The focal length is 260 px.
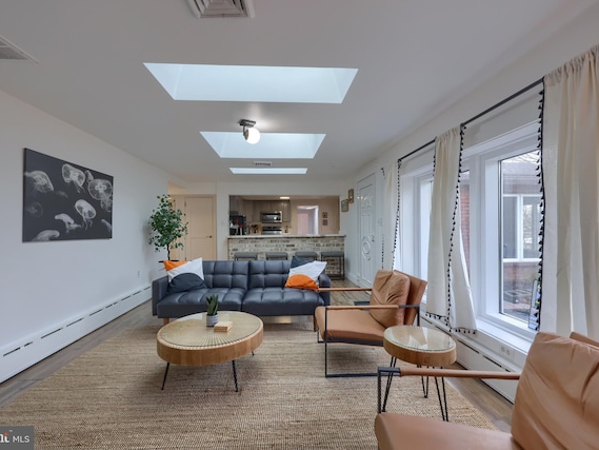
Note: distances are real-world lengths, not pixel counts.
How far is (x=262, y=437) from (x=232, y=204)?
22.7ft

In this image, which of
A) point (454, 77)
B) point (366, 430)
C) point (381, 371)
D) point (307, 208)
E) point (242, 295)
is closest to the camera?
point (381, 371)

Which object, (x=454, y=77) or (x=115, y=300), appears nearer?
(x=454, y=77)

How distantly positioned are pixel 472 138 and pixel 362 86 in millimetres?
1079

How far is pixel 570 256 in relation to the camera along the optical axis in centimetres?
145

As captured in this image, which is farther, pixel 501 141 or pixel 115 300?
pixel 115 300

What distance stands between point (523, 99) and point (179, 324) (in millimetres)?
3252

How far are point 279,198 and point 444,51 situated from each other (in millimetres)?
7946

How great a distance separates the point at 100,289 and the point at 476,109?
465cm

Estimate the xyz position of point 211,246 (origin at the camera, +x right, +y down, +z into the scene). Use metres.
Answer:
(-2.34, 0.55, 6.75)

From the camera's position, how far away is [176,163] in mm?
4659

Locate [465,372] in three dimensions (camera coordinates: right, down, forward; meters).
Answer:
(0.82, 0.73, 1.28)

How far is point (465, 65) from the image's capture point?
6.15ft

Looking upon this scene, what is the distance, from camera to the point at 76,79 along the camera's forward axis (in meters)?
1.99

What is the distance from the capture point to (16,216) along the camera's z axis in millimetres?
2305

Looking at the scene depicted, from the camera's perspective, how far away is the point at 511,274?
231 centimetres

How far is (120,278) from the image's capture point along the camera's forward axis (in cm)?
378

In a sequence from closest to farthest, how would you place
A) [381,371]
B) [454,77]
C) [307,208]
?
[381,371] → [454,77] → [307,208]

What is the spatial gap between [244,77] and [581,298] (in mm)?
2817

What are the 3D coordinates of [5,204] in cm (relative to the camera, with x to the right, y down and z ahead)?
(-255, -17, 221)

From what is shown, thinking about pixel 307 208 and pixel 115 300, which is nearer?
pixel 115 300

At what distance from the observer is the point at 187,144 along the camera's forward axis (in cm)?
359

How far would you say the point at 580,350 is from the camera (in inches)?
38.6
